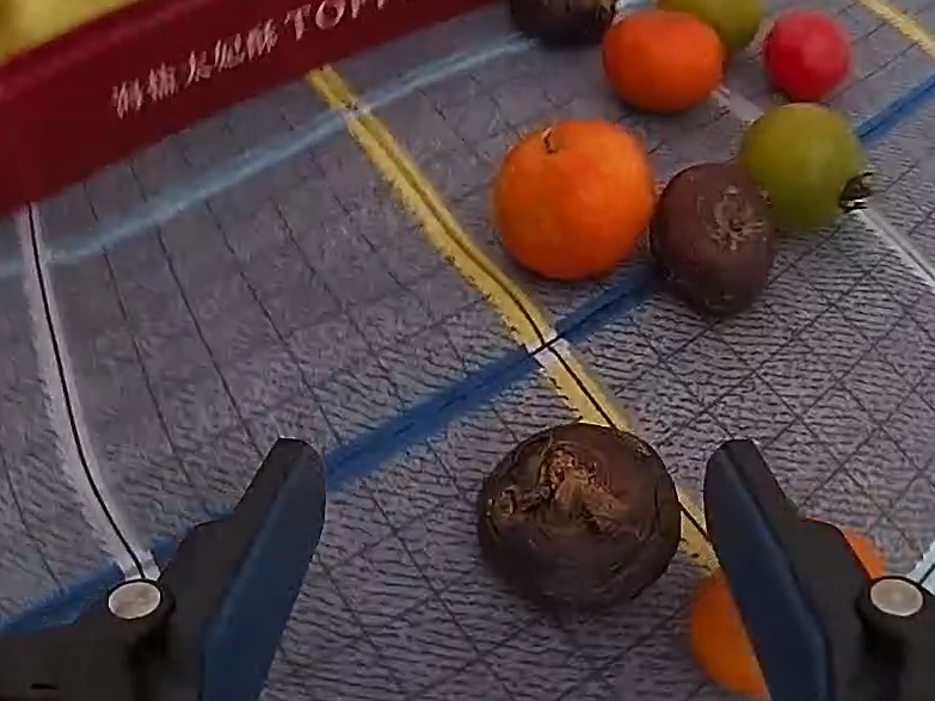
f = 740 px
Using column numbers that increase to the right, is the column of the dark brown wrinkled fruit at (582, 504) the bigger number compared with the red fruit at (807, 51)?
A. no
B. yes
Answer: A.
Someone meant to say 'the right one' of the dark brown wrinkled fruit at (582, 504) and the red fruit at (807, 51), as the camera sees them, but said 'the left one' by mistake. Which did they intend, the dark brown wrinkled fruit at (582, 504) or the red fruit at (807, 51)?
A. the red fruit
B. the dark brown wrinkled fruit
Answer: A.
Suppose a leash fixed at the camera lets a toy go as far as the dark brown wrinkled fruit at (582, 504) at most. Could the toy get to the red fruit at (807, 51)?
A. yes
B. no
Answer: B.
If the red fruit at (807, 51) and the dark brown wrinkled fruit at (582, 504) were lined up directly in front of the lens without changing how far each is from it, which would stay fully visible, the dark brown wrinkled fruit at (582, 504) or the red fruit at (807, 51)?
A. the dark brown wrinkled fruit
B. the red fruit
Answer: A.
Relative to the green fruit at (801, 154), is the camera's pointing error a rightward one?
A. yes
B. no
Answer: B.
